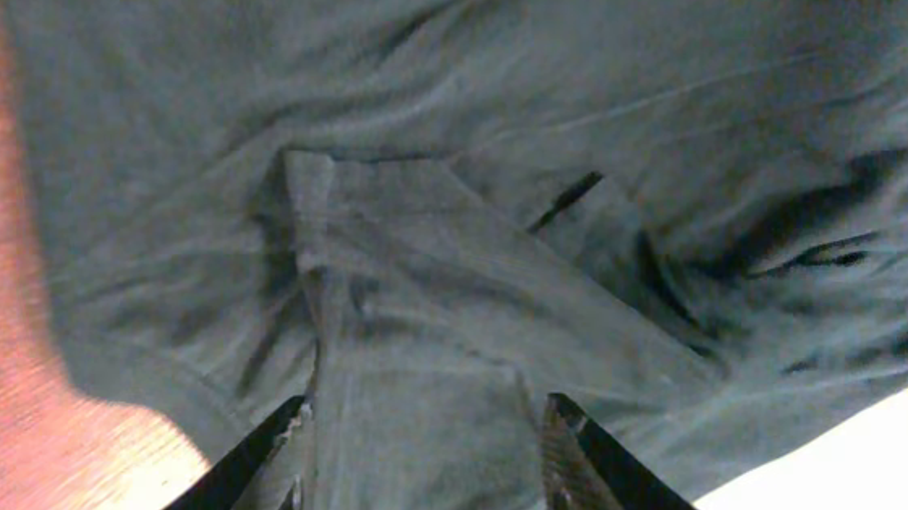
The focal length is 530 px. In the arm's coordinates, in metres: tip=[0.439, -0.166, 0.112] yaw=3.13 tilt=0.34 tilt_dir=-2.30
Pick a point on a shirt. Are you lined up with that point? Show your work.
Shirt: at (447, 251)
Where the gripper would land: (363, 259)
Error right in the image ≈ 0.035 m
Error up in the image ≈ 0.001 m
Image right, in the arm's axes = (cos(yaw), sin(yaw)) = (cos(3.13), sin(3.13)) = (-1.000, 0.012)
Image up, in the arm's axes = (-sin(yaw), cos(yaw)) = (-0.012, -1.000)
Move = error right × image right + error up × image up = 0.035 × (-1.000, 0.012) + 0.001 × (-0.012, -1.000) = (-0.035, -0.001) m
New position = tip + move = (0.439, -0.166) + (-0.035, -0.001) = (0.404, -0.167) m
Length of the move = √((-0.035)² + (-0.001)²) = 0.035 m
Lined up (within 0.02 m)? 0.035 ≥ 0.02, so no
